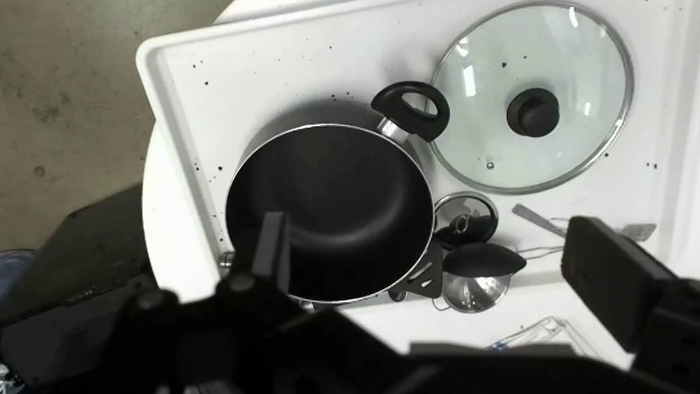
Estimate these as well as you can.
Suppose the right side of the image were blacked out. Would the lid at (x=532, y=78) be hidden?
Answer:
Yes.
If I poke the right side of the lid, as seen in the image, does it move closer to the pot handle?
Answer:
Yes.
